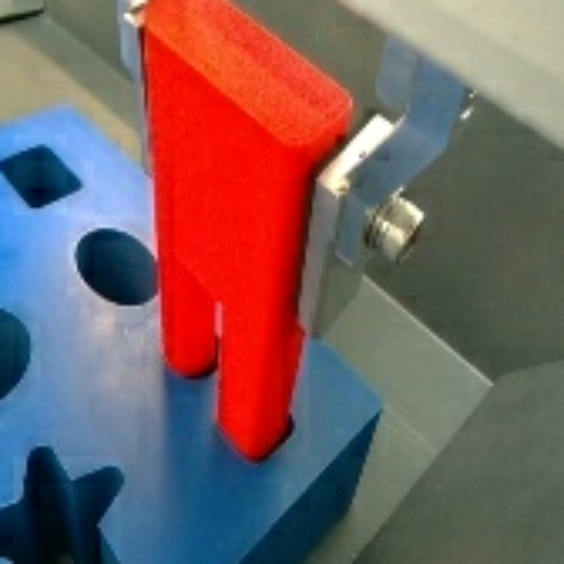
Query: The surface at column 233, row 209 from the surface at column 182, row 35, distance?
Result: About 3.0 centimetres apart.
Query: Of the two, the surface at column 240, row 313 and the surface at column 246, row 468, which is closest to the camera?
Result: The surface at column 240, row 313 is nearer the lens.
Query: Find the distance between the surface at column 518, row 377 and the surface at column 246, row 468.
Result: Straight line: 15.8 centimetres.
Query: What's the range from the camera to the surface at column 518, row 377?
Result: Close to 26.5 centimetres.
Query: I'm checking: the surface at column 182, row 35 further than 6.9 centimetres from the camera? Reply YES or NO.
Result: YES.
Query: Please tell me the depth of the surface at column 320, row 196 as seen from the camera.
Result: Close to 10.3 centimetres.
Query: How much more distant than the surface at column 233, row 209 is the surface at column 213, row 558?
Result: 3.1 centimetres.
